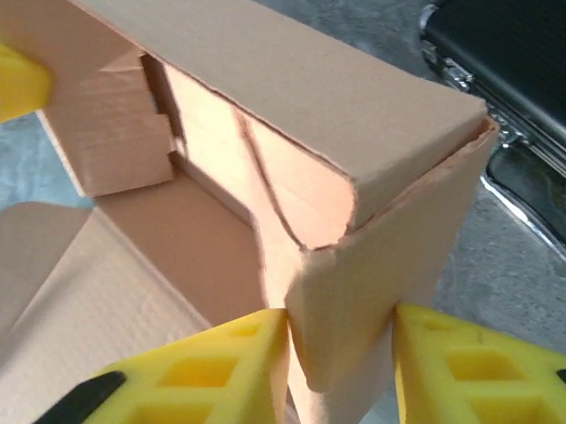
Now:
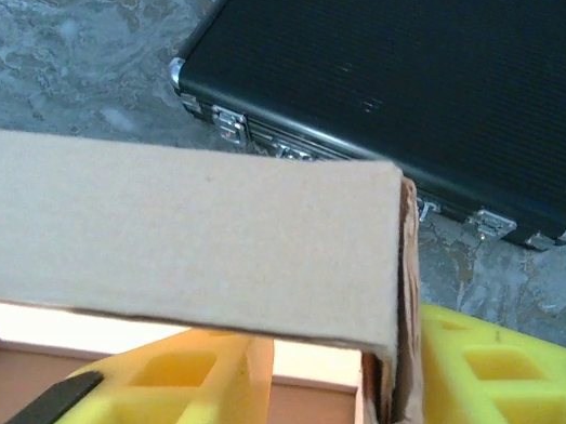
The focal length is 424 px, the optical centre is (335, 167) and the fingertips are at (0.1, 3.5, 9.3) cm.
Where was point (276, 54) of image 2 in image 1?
[532, 22]
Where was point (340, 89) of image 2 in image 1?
out of view
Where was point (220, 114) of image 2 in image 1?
[451, 68]
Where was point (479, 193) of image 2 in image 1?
out of view
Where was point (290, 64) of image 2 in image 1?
[543, 36]
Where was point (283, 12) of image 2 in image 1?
out of view
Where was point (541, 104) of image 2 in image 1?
out of view
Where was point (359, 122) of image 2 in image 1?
out of view
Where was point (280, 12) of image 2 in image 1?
out of view
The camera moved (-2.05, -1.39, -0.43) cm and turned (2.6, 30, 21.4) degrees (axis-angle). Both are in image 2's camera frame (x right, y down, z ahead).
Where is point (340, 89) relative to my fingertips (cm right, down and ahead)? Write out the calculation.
In image 1: out of view, so can't triangulate
Depth by eye ≈ 28.9 cm
Right of the camera = (x − centre x) × depth / focal length = (340 − 335) × 28.9 / 424 = 0.3 cm
Down from the camera = (y − centre y) × depth / focal length = (89 − 167) × 28.9 / 424 = -5.3 cm
From the fingertips = (right, down, depth) − fingertips = (0.3, -5.3, 28.9) − (0.1, 3.5, 9.3) = (0.2, -8.8, 19.6) cm
Would the fingertips close on that exact spot? no
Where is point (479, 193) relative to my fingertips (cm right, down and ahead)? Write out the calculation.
In image 1: out of view, so can't triangulate
Depth by eye ≈ 26.7 cm
Right of the camera = (x − centre x) × depth / focal length = (479 − 335) × 26.7 / 424 = 9.1 cm
Down from the camera = (y − centre y) × depth / focal length = (193 − 167) × 26.7 / 424 = 1.6 cm
From the fingertips = (right, down, depth) − fingertips = (9.1, 1.6, 26.7) − (0.1, 3.5, 9.3) = (9.0, -1.9, 17.4) cm
Would the fingertips close on that exact spot? no
